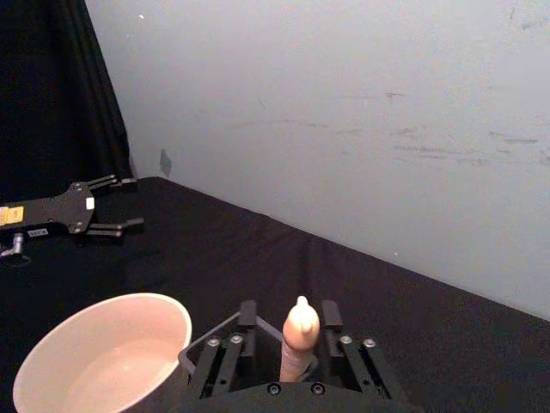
Give me the range from the camera to the stirring spoon at (300, 338).
(A) 0.154 m
(B) 0.366 m
(C) 0.237 m
(A) 0.154 m
The spot at (174, 317) closer than the spot at (259, 331)?
(A) No
(B) Yes
(A) No
I need to know which is nearer the camera, the spot at (237, 162) or the spot at (320, 398).
(A) the spot at (237, 162)
(B) the spot at (320, 398)
(B) the spot at (320, 398)
The spot at (84, 342) or the spot at (30, 123), which one's closer?
(A) the spot at (30, 123)
(B) the spot at (84, 342)
(B) the spot at (84, 342)
So how far away from us is the spot at (387, 379) in this picture?
(A) 0.116 m
(B) 0.191 m
(A) 0.116 m
Give me the direct distance from the stirring spoon at (300, 338) to the spot at (320, 398).
(A) 0.014 m
(B) 0.023 m
(C) 0.036 m
(D) 0.058 m
(D) 0.058 m
From the spot at (259, 331), how far is the spot at (174, 317)?
(A) 0.096 m
(B) 0.145 m
(B) 0.145 m
Checking: how far is the spot at (387, 379) from the spot at (84, 342)?
(A) 0.210 m
(B) 0.295 m
(B) 0.295 m
